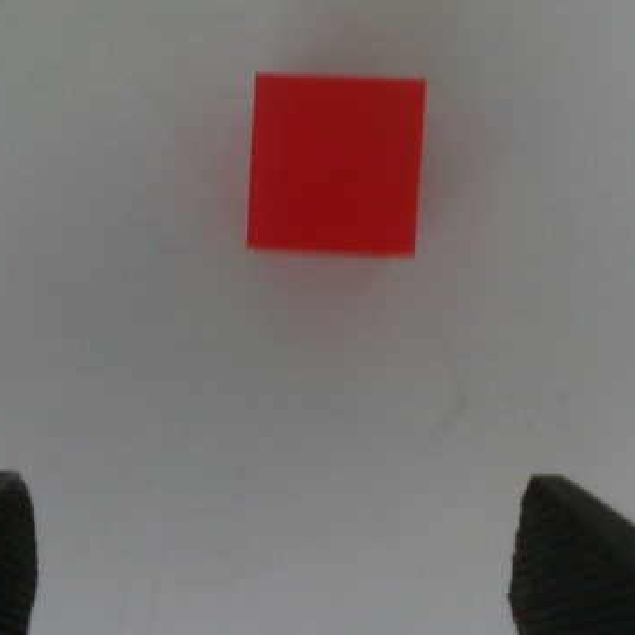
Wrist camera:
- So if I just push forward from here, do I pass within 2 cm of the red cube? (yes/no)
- no
